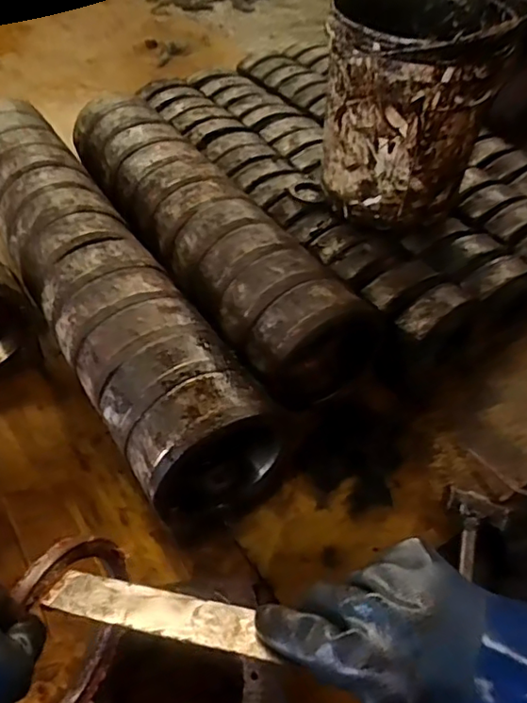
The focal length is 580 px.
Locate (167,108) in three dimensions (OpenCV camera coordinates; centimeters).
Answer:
(-24.1, -60.7, 145.7)

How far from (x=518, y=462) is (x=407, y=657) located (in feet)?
2.733

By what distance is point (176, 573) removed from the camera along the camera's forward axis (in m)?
0.884

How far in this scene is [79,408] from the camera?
1059 mm

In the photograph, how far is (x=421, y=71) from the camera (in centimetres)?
87.3

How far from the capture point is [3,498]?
0.938 metres

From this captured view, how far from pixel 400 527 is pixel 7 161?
102.7 centimetres

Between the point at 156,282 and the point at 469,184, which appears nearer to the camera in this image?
the point at 156,282

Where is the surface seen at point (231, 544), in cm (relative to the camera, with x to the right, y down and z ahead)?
(-5.0, 30.0, 89.7)

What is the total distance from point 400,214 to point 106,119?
704mm

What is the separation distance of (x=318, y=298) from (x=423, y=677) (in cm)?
66.3

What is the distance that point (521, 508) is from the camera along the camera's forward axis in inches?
35.57

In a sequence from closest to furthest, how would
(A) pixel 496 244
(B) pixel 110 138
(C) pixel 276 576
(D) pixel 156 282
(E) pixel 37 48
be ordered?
(C) pixel 276 576 < (D) pixel 156 282 < (A) pixel 496 244 < (B) pixel 110 138 < (E) pixel 37 48

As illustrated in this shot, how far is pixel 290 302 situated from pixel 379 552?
40.6 centimetres

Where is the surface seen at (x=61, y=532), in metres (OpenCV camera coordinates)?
(-0.318, 0.285, 0.908)

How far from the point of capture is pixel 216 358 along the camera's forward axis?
0.851 m

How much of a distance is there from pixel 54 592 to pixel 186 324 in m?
0.543

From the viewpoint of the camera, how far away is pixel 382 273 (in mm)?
1055

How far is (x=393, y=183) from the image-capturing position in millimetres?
1038

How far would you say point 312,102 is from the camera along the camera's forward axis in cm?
147.6

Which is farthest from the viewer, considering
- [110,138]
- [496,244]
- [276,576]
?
[110,138]

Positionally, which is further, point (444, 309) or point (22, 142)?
point (22, 142)

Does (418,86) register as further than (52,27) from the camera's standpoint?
No
